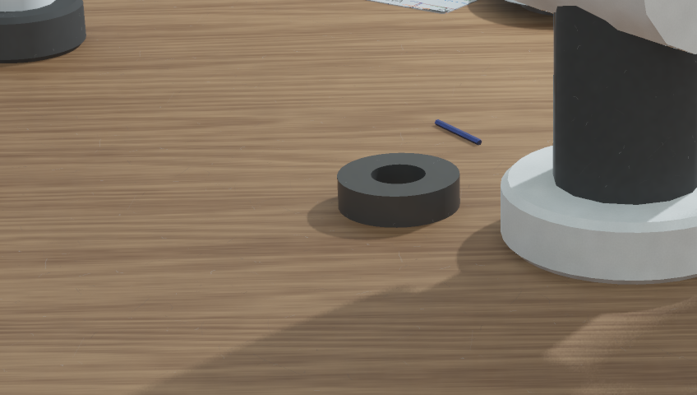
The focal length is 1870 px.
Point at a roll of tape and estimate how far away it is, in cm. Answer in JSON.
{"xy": [399, 190], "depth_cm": 106.4}
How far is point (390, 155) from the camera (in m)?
1.118
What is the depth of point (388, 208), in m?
1.058
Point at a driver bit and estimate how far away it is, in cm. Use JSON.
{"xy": [458, 132], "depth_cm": 120.0}
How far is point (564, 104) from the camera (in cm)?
99.4
